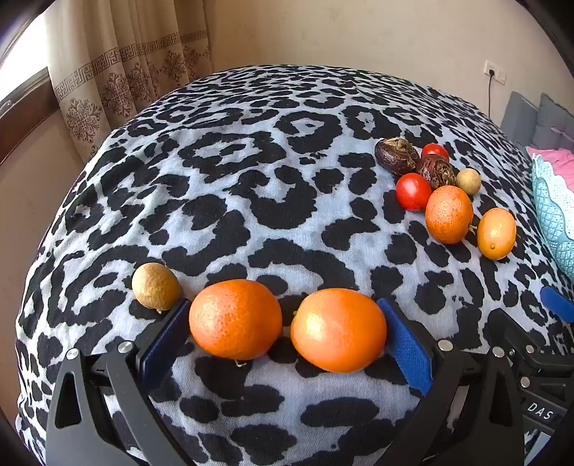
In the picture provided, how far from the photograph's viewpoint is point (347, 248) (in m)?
0.13

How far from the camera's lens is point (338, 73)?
0.34 metres

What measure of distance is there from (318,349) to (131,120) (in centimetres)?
37.3

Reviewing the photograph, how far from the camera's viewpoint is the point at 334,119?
212 mm

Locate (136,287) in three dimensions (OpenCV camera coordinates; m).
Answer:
(-0.078, 0.027, 0.096)

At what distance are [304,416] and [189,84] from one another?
49.2 centimetres

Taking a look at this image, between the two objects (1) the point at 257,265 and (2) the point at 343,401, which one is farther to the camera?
(1) the point at 257,265

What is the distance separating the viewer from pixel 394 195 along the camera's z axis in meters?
0.15

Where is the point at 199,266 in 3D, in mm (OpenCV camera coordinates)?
(-50, 17, 124)

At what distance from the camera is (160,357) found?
0.07m

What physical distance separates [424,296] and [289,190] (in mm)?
115

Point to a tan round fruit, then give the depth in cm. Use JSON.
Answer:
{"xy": [155, 286], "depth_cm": 9.7}

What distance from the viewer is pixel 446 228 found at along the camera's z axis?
0.11 meters

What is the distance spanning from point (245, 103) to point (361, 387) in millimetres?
306

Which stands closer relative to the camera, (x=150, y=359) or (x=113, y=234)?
(x=150, y=359)

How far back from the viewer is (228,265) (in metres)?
0.12

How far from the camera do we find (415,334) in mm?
69

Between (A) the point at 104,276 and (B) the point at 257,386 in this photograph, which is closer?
(B) the point at 257,386
